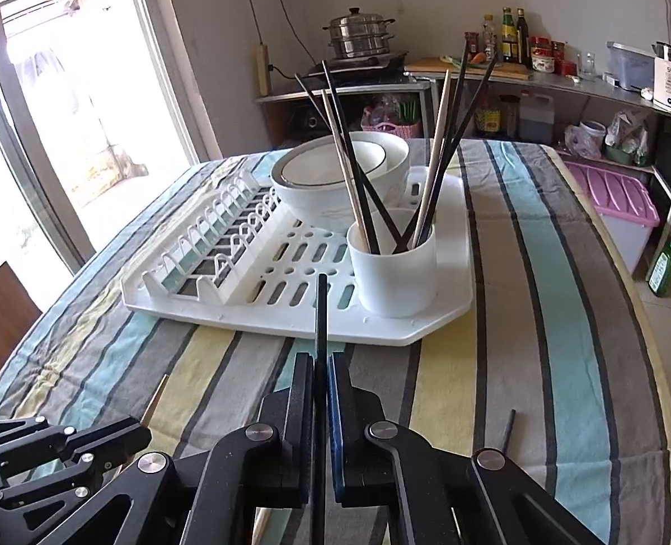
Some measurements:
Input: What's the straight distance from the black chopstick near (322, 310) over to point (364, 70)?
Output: roughly 122.6 centimetres
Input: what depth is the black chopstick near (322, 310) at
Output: roughly 15.0 centimetres
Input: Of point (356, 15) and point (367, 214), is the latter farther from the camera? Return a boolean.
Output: false
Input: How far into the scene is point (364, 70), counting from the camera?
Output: roughly 110.8 centimetres
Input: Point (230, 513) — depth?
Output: roughly 4.8 centimetres
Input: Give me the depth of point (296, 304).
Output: roughly 30.8 centimetres
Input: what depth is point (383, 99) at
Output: roughly 121.0 centimetres
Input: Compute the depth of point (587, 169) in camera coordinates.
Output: roughly 114.0 centimetres
